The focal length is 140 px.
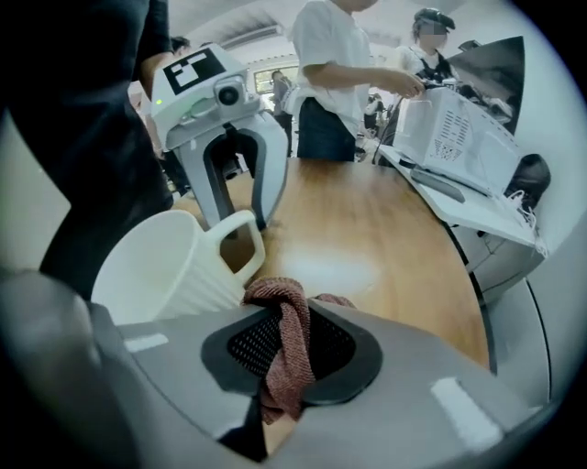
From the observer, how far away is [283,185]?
0.110 meters

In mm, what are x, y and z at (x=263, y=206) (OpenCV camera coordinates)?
(-24, -21, 104)

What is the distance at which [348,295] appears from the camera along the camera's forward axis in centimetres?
13.5

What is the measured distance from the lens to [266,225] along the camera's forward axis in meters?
0.106

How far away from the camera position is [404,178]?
0.338m

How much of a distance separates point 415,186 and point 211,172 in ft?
1.411

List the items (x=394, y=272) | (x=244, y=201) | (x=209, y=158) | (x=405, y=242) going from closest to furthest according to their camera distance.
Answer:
(x=209, y=158) → (x=394, y=272) → (x=405, y=242) → (x=244, y=201)

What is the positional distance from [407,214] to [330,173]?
8.51 inches

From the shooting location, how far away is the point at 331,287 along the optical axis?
143mm

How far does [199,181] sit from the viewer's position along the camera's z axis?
3.94 inches

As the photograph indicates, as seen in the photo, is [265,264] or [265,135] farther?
[265,264]

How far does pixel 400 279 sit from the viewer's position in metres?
0.141

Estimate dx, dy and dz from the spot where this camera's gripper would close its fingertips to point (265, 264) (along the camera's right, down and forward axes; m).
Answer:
(-0.029, -0.015, 0.060)

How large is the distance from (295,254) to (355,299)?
0.291 ft

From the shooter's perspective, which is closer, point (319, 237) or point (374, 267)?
point (374, 267)

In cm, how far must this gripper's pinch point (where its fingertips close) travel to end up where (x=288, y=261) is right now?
6.5

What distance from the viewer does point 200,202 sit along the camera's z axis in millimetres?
99

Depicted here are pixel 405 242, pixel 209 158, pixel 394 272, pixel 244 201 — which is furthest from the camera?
pixel 244 201

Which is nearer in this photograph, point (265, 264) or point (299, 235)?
point (265, 264)

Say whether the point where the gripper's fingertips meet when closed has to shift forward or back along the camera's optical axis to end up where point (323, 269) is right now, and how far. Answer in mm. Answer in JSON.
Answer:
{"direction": "forward", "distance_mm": 52}

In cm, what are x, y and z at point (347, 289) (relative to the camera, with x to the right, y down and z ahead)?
(5.8, 6.1, 14.0)

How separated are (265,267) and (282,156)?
0.123m

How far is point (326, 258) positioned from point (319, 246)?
2.0 cm

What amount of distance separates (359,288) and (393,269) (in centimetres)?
5.7

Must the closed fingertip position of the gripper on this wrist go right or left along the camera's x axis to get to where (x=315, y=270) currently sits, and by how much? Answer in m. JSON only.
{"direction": "right", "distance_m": 0.031}

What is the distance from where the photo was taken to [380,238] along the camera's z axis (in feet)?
0.615

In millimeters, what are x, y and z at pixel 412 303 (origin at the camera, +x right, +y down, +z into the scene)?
(134, 80, 119)
